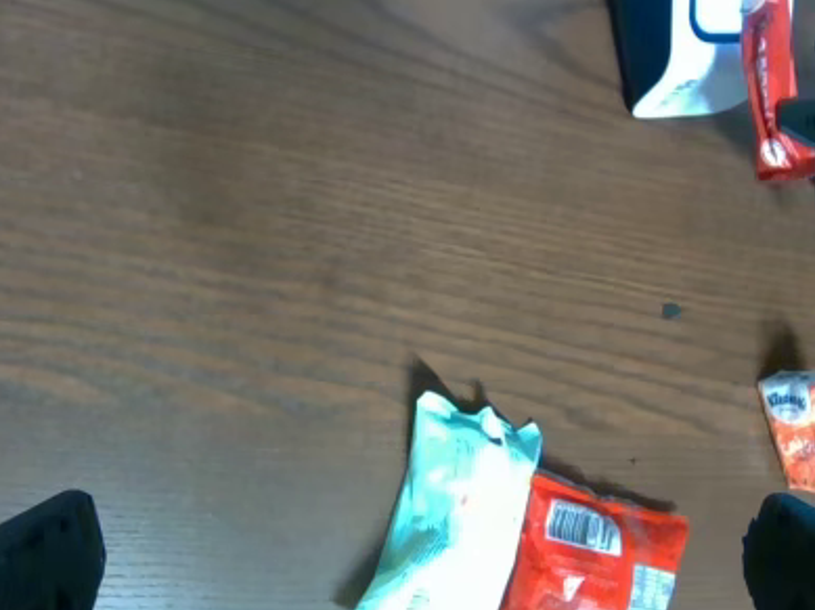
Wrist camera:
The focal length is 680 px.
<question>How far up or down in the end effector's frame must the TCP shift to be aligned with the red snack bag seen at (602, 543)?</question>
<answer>The up/down move of the end effector in its own frame that lines it up with the red snack bag seen at (602, 543) is 21.1 cm down.</answer>
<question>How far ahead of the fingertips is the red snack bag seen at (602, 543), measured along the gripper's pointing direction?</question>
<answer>Close to 19.7 cm.</answer>
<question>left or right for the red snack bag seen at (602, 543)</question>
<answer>It's right for the red snack bag seen at (602, 543).</answer>
